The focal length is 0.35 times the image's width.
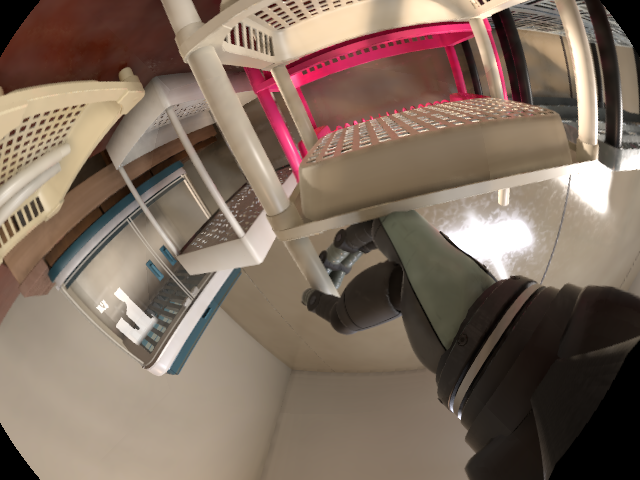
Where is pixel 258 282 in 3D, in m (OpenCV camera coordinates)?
(-0.288, 0.199, 1.000)

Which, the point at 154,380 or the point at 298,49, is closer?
the point at 298,49

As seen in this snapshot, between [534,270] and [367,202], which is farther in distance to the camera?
[534,270]

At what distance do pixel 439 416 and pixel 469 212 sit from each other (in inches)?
55.03

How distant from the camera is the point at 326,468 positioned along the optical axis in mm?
966

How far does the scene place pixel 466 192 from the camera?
105 millimetres

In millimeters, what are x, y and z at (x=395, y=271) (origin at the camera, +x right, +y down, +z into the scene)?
(34, 14, 96)

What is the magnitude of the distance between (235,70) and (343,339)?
129.9 centimetres

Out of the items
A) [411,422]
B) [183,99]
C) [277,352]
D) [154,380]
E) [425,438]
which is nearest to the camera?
[183,99]

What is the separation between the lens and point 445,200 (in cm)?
11.1

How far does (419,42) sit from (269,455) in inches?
92.77

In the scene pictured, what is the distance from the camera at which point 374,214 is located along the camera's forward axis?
4.90 inches

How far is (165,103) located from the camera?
182 millimetres

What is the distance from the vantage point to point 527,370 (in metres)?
0.028

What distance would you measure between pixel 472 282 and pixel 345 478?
5.872 ft

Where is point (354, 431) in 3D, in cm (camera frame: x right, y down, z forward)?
(24.7, 137.2, 116.2)

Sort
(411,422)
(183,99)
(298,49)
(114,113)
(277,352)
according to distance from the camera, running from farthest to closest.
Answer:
(277,352)
(411,422)
(183,99)
(298,49)
(114,113)

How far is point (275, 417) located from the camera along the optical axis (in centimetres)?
139.5

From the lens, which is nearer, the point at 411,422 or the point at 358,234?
the point at 358,234

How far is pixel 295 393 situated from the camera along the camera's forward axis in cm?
157.6

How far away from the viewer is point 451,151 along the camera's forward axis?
0.348ft

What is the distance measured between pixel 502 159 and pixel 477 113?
0.051 meters

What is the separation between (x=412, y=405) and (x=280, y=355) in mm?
1084
